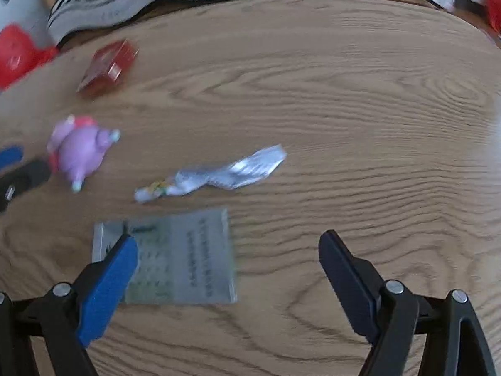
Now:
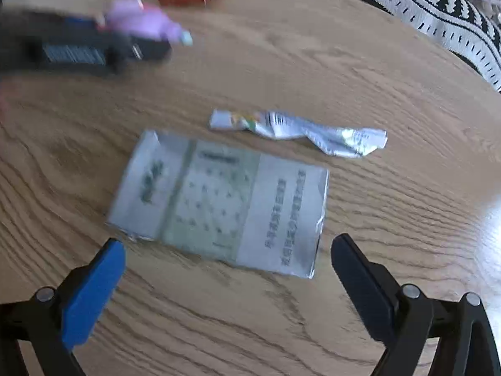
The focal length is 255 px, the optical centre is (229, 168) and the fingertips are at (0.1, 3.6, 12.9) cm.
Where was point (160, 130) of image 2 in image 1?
[105, 220]
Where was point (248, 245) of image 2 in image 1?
[179, 289]
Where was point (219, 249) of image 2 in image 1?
[161, 297]
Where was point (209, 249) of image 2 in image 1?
[155, 299]
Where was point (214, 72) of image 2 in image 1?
[135, 151]
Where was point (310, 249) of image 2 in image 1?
[225, 280]
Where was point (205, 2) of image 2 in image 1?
[115, 85]
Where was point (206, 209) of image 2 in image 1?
[145, 271]
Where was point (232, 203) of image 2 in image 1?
[161, 260]
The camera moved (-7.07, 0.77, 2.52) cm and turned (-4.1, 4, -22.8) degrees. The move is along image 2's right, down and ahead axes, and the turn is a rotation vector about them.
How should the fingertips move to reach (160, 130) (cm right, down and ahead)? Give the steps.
Match in image 1: (105, 220)
Lens distortion: too large to triangulate
Depth by eye ≈ 15.4 cm
Right of the camera ≈ -4.3 cm
Down from the camera ≈ -2.4 cm
From the fingertips = (right, down, depth) - fingertips = (-4.3, -2.4, 15.4) - (0.1, 3.6, 12.9) = (-4.4, -6.0, 2.5) cm
Would the fingertips close on that exact spot? no
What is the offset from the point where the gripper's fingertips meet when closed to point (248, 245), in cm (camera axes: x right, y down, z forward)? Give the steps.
Match in image 1: (179, 289)
Lens distortion: too large to triangulate
Depth by eye ≈ 11.2 cm
Right of the camera = (x - centre x) · depth / focal length = (248 - 229) · 11.2 / 255 = 0.8 cm
Down from the camera = (y - centre y) · depth / focal length = (245 - 168) · 11.2 / 255 = 3.4 cm
From the fingertips = (right, down, depth) - fingertips = (0.8, 3.4, 11.2) - (0.1, 3.6, 12.9) = (0.7, -0.2, -1.7) cm
Would the fingertips close on that exact spot? yes
